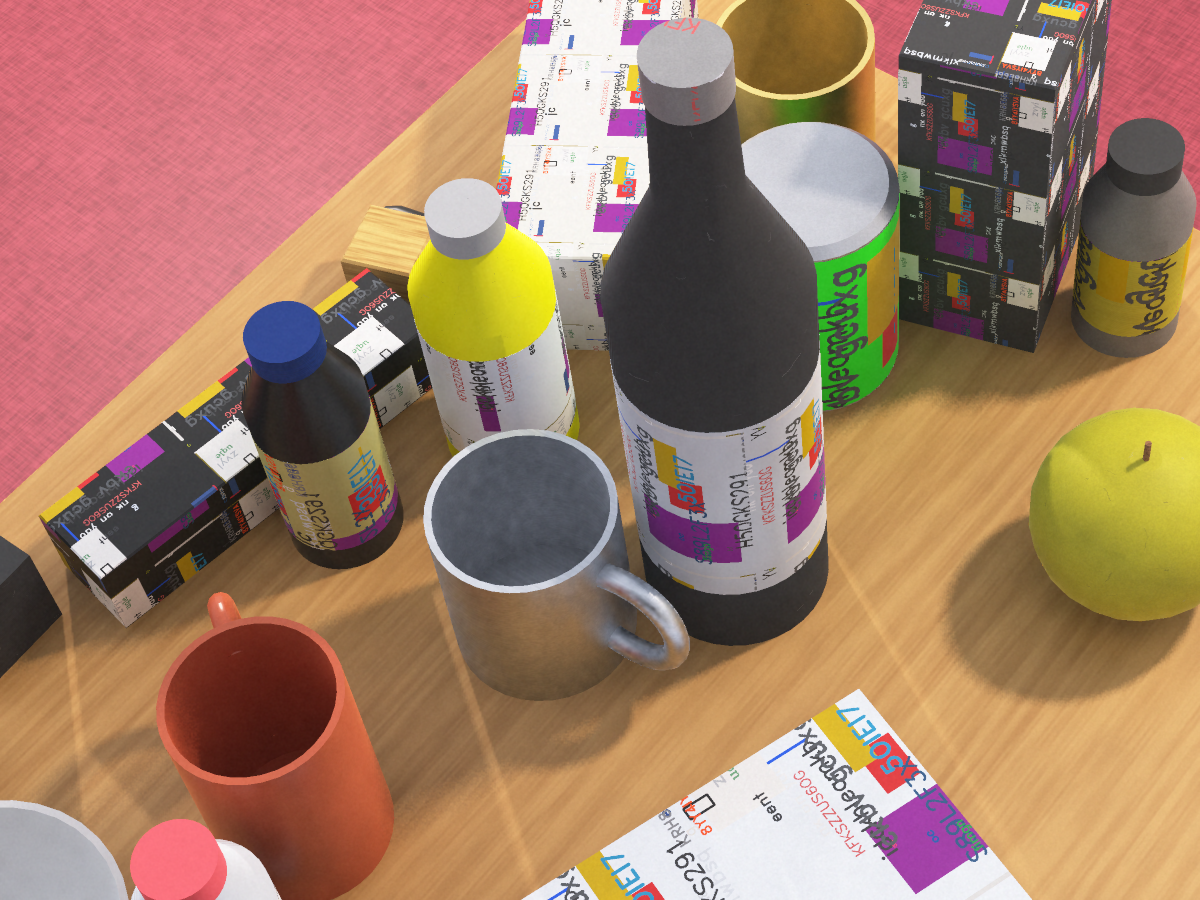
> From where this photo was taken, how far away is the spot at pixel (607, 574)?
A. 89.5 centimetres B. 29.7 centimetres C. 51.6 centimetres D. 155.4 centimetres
A
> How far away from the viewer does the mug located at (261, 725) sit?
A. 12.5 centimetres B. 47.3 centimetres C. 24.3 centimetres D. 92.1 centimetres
D
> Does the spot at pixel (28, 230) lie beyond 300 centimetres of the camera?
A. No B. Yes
A
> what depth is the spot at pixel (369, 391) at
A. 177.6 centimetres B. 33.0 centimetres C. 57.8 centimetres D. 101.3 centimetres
D
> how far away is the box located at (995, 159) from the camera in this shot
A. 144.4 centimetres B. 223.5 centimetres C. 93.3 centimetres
C
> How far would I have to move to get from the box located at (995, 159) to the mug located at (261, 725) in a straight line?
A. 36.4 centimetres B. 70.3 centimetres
A
